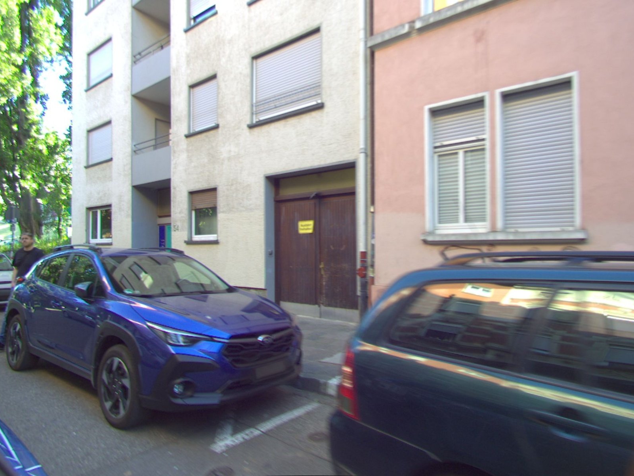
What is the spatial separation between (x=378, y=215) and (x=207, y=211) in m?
5.54

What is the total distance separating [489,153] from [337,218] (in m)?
3.04

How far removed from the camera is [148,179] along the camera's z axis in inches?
459

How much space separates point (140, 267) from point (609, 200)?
595cm

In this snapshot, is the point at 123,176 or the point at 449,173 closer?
the point at 449,173

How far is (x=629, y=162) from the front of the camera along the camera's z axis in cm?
458

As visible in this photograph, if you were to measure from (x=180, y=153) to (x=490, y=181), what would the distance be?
7.94 m

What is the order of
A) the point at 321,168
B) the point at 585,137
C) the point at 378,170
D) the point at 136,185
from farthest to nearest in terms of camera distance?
1. the point at 136,185
2. the point at 321,168
3. the point at 378,170
4. the point at 585,137

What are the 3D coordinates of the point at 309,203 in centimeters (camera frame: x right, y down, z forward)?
(-16, -70, 823)

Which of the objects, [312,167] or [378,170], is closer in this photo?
[378,170]

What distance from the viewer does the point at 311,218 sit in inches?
322

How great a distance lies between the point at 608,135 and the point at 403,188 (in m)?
2.69

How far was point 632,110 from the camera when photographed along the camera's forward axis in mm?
4564

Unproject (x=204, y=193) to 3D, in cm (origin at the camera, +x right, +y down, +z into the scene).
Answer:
(-289, -111, 1009)

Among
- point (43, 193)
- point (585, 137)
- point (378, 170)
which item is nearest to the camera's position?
point (585, 137)

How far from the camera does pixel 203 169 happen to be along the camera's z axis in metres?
9.98

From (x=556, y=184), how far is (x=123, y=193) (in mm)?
11920

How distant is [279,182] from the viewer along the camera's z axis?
28.7ft

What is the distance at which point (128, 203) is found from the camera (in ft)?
40.6

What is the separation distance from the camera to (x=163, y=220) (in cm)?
1271

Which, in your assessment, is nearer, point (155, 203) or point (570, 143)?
point (570, 143)

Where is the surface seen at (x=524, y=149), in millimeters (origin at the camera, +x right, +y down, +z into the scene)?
(2840, -1182, 5431)

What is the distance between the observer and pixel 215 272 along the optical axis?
5.01m
